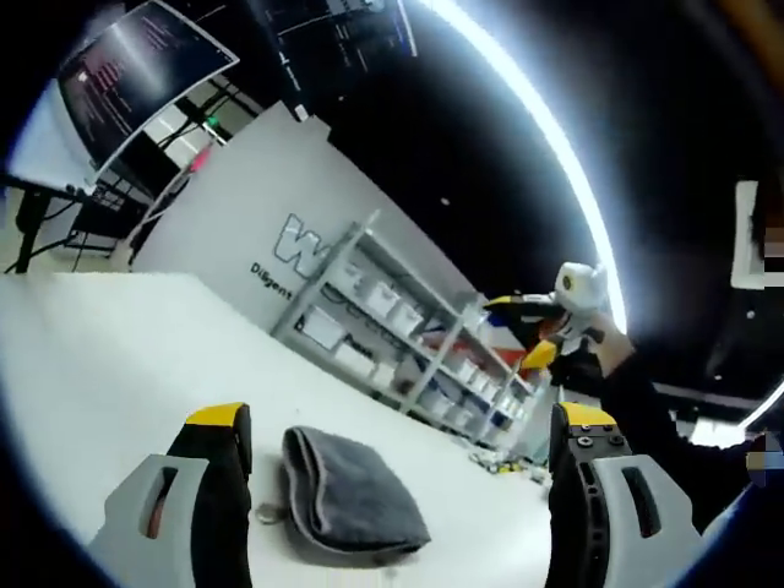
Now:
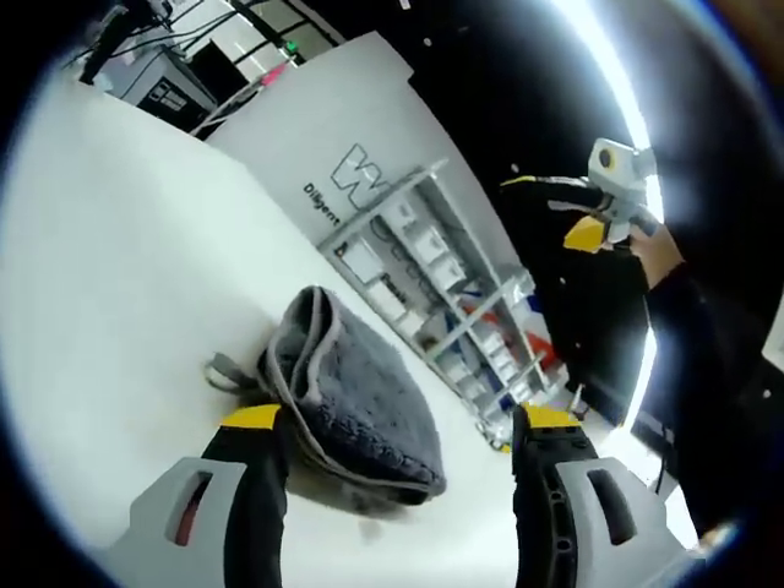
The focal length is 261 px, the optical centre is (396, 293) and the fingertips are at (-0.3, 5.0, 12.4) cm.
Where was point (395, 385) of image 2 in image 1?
[375, 485]
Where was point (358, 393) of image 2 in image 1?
[352, 506]
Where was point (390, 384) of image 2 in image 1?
[371, 486]
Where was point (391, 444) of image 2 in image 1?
[381, 532]
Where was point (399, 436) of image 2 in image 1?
[386, 523]
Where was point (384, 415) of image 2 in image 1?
[372, 513]
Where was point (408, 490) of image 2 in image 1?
[404, 548]
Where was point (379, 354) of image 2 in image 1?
[358, 466]
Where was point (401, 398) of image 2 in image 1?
[382, 494]
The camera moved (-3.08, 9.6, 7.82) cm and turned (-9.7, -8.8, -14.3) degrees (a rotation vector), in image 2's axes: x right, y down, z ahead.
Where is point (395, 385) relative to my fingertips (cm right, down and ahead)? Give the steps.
Match in image 1: (375, 485)
Lens distortion: too large to triangulate
Depth by eye ≈ 19.5 cm
Right of the camera ≈ -0.1 cm
Down from the camera ≈ 7.2 cm
Offset = (right, down, depth) - fingertips = (-0.1, 7.2, 19.5) - (-0.3, 5.0, 12.4) = (0.2, 2.2, 7.1) cm
If I closed now, would that point be between the fingertips? no
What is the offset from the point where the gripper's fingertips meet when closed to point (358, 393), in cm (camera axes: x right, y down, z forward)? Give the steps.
Match in image 1: (352, 506)
Lens distortion: too large to triangulate
Depth by eye ≈ 15.3 cm
Right of the camera ≈ -2.4 cm
Down from the camera ≈ 6.3 cm
Offset = (right, down, depth) - fingertips = (-2.4, 6.3, 15.3) - (-0.3, 5.0, 12.4) = (-2.1, 1.3, 2.9) cm
If I closed now, would that point be between the fingertips? no
